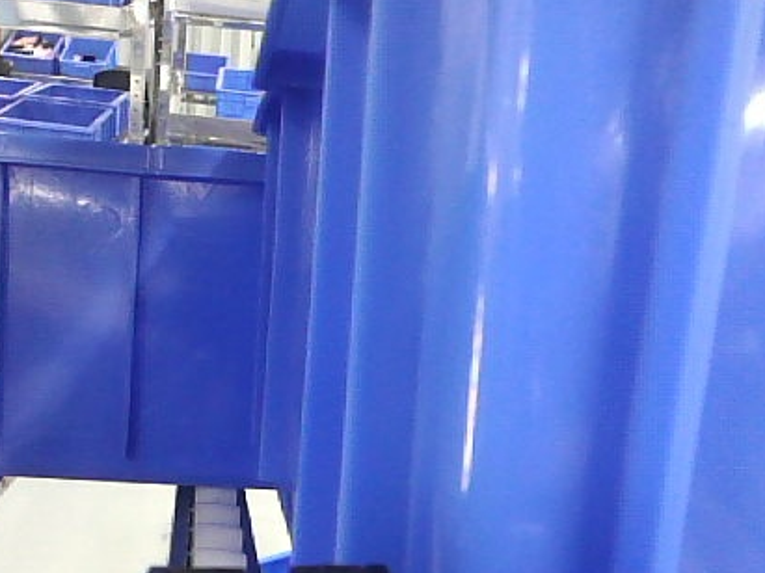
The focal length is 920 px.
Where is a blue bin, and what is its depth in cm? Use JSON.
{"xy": [105, 266], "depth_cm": 51.0}
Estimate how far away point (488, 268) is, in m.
0.12
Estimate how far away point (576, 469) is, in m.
0.12
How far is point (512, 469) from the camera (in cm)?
11.8
